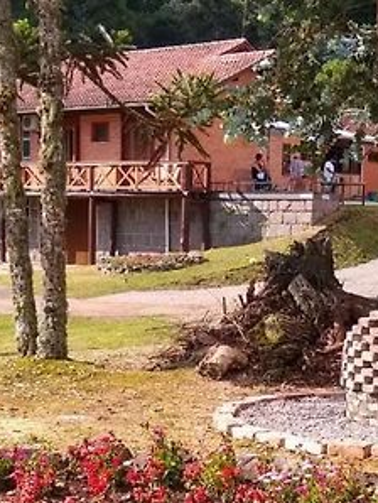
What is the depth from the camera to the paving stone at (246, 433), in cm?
882.0
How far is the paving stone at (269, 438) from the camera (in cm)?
854.7
